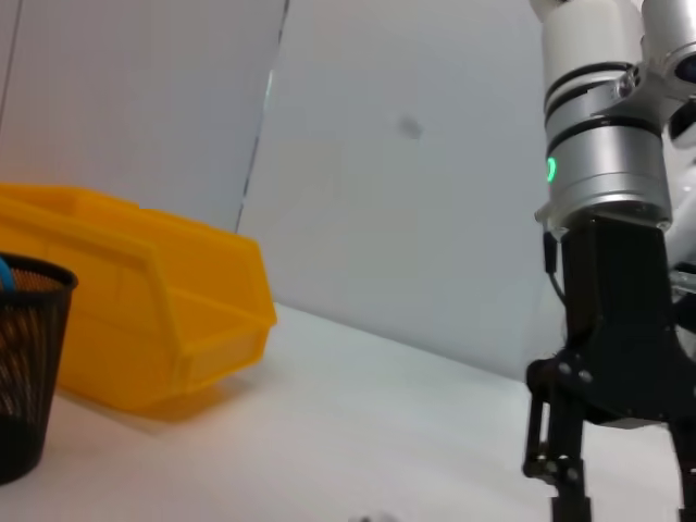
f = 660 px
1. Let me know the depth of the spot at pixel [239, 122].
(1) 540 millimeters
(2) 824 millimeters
(2)
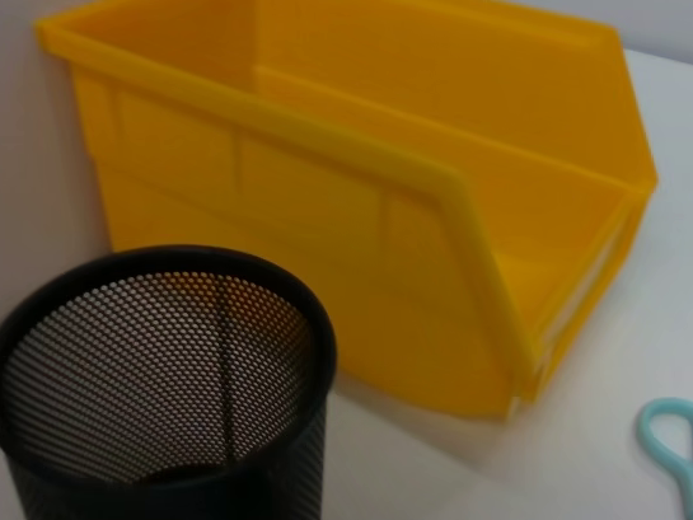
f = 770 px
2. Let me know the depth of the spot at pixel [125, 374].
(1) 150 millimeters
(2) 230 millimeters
(2)
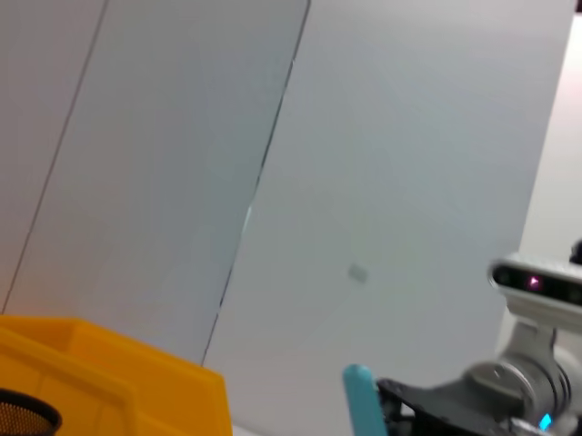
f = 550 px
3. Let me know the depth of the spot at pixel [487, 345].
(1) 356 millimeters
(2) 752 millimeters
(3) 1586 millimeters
(2)
